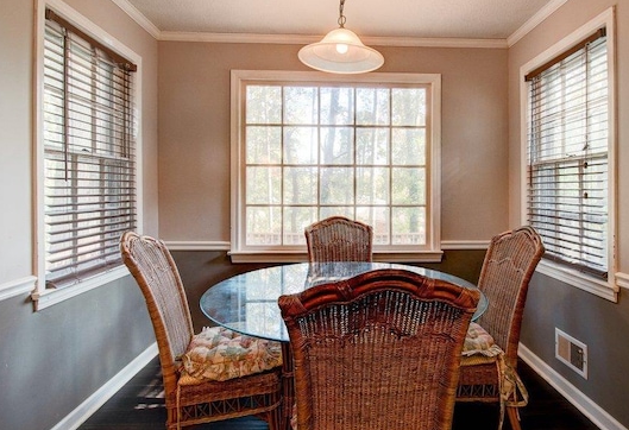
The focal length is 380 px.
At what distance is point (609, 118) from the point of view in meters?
1.92

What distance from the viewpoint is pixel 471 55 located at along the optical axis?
10.0 feet

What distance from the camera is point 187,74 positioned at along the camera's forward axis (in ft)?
10.2

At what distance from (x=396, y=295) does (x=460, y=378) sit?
1.00 m

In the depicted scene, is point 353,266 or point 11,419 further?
point 353,266

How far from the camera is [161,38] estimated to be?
3.08 metres

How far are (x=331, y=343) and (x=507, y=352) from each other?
121 cm

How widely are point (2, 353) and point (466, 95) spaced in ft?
11.0

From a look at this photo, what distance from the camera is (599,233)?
2.04 m

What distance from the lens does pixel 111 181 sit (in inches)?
100

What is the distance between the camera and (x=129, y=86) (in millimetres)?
2757

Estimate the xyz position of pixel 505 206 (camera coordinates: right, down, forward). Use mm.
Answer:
(1633, -76, 3105)

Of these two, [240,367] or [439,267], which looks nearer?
[240,367]

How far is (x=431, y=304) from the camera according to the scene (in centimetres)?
97

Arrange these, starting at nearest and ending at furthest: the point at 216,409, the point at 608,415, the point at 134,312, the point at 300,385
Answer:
1. the point at 300,385
2. the point at 216,409
3. the point at 608,415
4. the point at 134,312

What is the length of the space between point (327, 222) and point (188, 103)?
1.52m

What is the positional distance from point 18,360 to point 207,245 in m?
1.49

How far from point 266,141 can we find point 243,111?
317 millimetres

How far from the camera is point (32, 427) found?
1.86 meters

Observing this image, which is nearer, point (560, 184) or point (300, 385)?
point (300, 385)

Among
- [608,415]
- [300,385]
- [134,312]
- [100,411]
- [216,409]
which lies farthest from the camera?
[134,312]

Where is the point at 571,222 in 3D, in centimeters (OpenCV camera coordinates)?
(164, 5, 230)

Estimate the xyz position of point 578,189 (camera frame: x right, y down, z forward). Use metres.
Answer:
(1.64, -0.16, 2.24)
